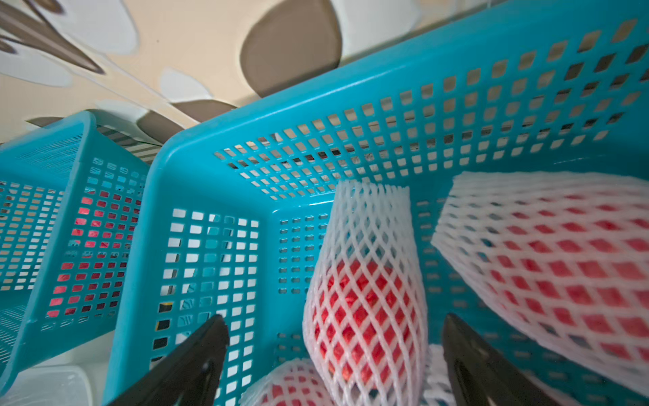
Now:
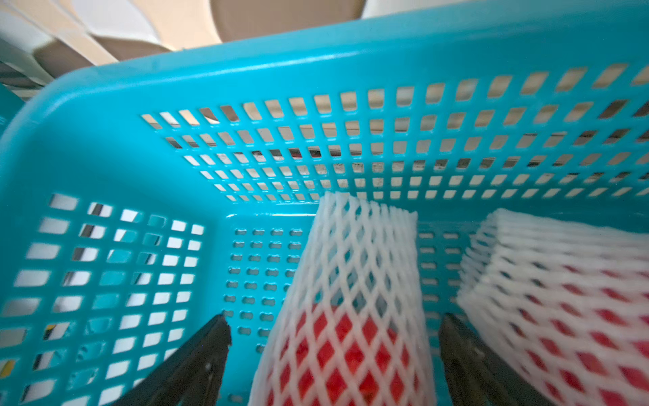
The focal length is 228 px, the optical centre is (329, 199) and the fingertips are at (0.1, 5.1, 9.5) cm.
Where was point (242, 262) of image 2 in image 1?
[287, 243]
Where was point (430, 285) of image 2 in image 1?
[427, 240]
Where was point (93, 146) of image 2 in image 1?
[189, 176]
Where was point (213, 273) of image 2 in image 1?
[269, 253]
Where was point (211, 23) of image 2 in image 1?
[244, 79]
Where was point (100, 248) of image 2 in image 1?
[200, 239]
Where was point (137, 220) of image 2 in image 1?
[217, 220]
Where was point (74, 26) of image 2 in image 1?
[161, 100]
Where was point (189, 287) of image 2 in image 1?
[255, 263]
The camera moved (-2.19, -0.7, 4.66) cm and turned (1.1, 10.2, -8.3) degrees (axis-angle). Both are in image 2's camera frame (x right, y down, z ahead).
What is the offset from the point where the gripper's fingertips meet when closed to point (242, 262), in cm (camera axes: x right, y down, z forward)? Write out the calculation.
Match in image 1: (287, 243)
Lens distortion: small
With the camera's turn undone = (287, 243) rotated by (-1.1, -10.2, 8.3) degrees = (236, 240)
Parallax in y = 240 - 262 = -22 px
Pixels from centre = 240 - 199 = 41 px
Depth = (focal length * move down - pixels from centre * move ahead) / parallax = (228 * (-0.7) - 41 * 4.66) / (-22) = (-159.6 - 191.06) / (-22) = -350.66 / (-22) = 15.9 cm
Right of the camera ~ -6.2 cm
Down from the camera ~ 4.2 cm
Offset = (right, down, depth) - fingertips = (-6.2, 4.2, 15.9) - (0.1, 5.1, 9.5) = (-6.3, -0.9, 6.4) cm
Would closing now pinch that exact spot? no
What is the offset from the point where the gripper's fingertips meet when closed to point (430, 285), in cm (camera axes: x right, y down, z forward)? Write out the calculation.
Match in image 1: (427, 240)
Lens distortion: small
With the camera's turn undone = (427, 240) rotated by (-1.1, -10.2, 8.3) degrees = (376, 252)
Parallax in x = 376 - 430 = -54 px
Pixels from centre = 376 - 329 = 47 px
Depth = (focal length * move right - pixels from centre * move ahead) / parallax = (228 * (-2.19) - 47 * 4.66) / (-54) = (-499.32 - 219.02) / (-54) = -718.34 / (-54) = 13.3 cm
Right of the camera ~ 5.9 cm
Down from the camera ~ 4.7 cm
Offset = (right, down, depth) - fingertips = (5.9, 4.7, 13.3) - (0.1, 5.1, 9.5) = (5.8, -0.4, 3.8) cm
Would closing now pinch that exact spot? no
